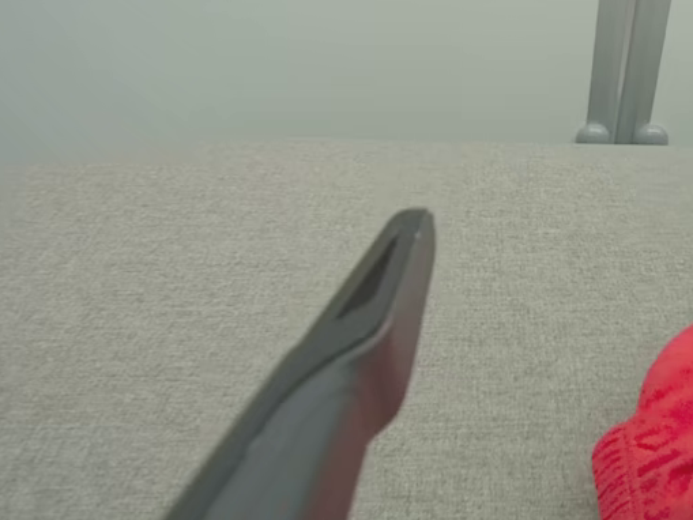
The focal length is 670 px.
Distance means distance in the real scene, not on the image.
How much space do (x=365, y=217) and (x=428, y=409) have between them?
13.4 centimetres

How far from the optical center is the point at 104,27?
0.743 meters

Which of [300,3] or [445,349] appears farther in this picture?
[300,3]

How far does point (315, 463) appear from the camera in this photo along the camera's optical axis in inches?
2.86

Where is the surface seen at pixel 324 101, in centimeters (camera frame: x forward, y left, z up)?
(74.8, 2.3, 17.3)

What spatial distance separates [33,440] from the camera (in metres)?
0.267

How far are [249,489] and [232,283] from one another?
25.5 cm

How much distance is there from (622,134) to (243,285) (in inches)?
21.52

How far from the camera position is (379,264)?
9.6cm

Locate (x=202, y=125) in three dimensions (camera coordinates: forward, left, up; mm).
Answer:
(786, 151, 148)

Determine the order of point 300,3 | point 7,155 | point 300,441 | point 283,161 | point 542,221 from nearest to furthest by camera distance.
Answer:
point 300,441 → point 542,221 → point 283,161 → point 300,3 → point 7,155

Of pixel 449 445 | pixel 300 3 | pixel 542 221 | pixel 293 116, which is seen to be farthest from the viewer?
pixel 293 116

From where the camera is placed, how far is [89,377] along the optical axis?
0.287m

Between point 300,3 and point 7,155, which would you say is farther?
point 7,155

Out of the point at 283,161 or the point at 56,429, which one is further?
the point at 283,161

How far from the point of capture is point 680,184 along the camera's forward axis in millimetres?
352

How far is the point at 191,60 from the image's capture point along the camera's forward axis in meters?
0.748

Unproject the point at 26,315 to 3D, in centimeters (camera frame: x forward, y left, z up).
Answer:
(32.6, 12.8, -2.1)

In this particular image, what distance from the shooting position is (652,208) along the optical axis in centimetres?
33.0

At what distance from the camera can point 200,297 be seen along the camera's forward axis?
0.316 m

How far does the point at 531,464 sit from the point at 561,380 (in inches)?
1.53

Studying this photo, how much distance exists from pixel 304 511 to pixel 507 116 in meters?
0.700
